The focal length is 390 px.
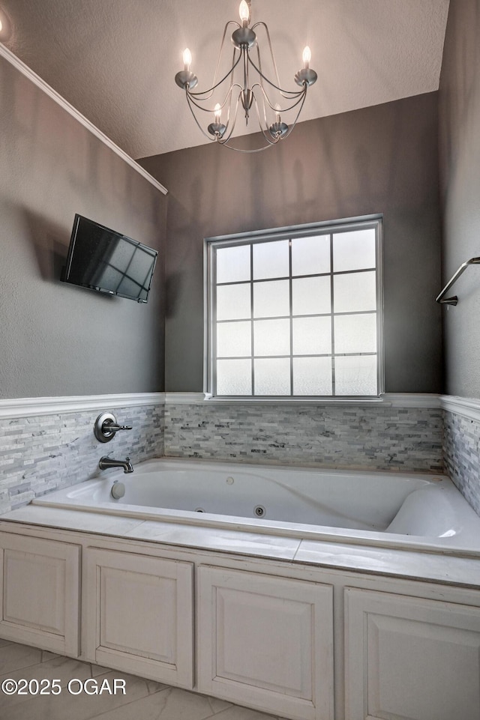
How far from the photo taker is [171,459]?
2.74m

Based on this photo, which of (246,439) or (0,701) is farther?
(246,439)

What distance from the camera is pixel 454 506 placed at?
5.37 ft

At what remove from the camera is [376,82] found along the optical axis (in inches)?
92.2

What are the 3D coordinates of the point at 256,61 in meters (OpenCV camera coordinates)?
(0.10, -1.69, 2.21)

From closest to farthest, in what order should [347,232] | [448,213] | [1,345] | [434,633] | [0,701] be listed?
[434,633]
[0,701]
[1,345]
[448,213]
[347,232]

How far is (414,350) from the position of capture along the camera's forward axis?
7.76 ft

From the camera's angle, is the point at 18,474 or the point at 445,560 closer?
the point at 445,560

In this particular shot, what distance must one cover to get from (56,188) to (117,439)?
145 cm

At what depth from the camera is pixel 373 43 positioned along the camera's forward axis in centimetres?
211

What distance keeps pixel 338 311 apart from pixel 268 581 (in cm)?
181

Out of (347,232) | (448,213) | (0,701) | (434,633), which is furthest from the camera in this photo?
(347,232)

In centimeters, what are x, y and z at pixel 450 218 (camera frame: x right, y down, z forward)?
(111, -75, 205)

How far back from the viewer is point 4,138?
5.69ft

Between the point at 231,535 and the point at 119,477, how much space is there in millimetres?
1112

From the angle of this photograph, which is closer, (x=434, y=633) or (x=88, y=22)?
(x=434, y=633)

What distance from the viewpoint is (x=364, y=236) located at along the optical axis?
257 centimetres

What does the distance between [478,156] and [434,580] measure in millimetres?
1512

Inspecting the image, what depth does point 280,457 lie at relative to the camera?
101 inches

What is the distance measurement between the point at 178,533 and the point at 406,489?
1.34 m

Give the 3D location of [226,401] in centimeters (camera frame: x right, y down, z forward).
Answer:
(-9, 29, 271)

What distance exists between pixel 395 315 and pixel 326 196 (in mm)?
904

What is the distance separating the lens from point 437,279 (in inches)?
91.6
